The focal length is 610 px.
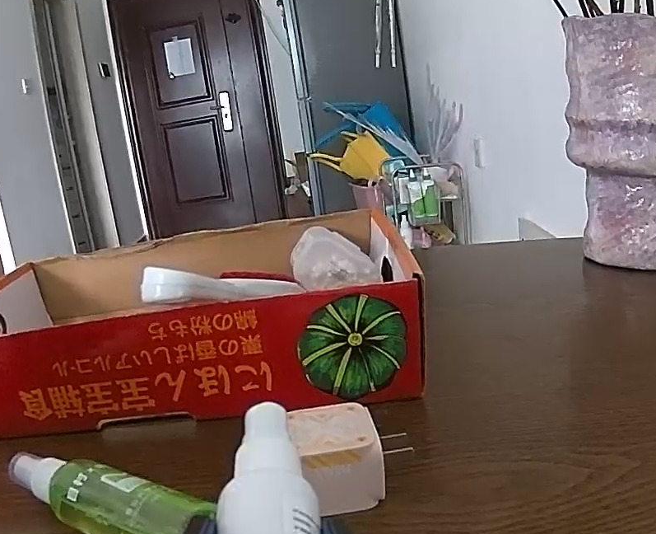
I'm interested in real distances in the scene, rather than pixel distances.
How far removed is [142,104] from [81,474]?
484.4 centimetres

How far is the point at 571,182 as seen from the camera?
1212mm

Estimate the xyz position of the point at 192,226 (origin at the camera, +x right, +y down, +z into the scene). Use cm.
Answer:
(-109.4, -34.8, 492.8)

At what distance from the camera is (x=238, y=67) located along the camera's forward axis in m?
4.632

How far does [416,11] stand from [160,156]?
2.859 m

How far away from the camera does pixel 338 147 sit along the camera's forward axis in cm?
297.1

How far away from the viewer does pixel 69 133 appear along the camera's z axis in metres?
3.745

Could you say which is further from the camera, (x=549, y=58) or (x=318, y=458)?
(x=549, y=58)

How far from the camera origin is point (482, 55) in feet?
5.608

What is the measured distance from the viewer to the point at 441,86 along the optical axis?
2.277 meters

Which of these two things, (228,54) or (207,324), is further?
(228,54)

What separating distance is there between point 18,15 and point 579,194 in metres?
3.135

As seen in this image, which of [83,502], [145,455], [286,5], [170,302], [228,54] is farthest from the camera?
[228,54]

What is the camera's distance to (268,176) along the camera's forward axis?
485.5 centimetres

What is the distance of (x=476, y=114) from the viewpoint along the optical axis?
1884 mm

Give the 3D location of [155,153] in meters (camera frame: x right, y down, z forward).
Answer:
(-1.353, -0.944, 4.766)

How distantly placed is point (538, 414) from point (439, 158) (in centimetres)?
226.0

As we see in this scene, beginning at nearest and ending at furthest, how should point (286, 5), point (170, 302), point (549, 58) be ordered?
point (170, 302)
point (549, 58)
point (286, 5)

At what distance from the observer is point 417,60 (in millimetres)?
2666

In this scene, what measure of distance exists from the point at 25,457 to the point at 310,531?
0.213 metres

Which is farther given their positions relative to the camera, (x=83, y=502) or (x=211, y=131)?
(x=211, y=131)

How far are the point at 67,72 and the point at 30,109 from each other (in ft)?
3.025

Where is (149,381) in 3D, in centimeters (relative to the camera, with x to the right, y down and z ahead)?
(-9.9, 6.3, 32.8)
